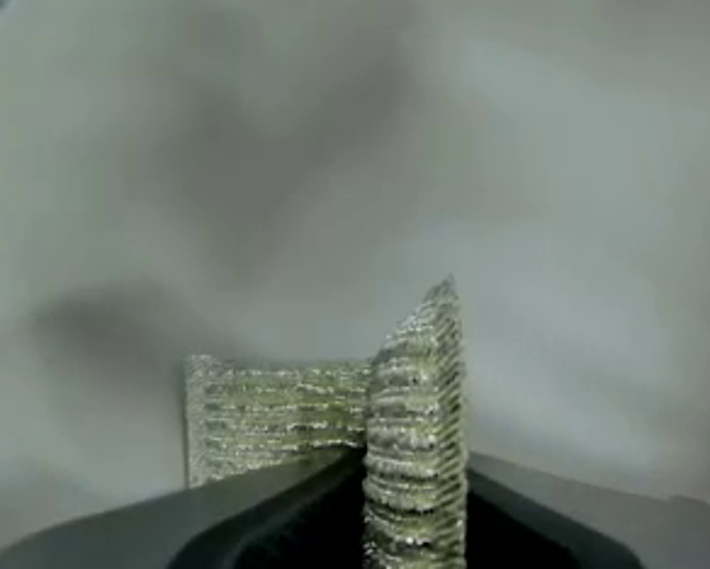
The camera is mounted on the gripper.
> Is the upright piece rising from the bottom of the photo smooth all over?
No, its surface is ridged.
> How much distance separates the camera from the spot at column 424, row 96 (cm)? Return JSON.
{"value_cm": 11.9}
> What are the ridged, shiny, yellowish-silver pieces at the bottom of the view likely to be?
The gripper's fingers
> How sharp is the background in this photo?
The background is very blurry, with no clear details.
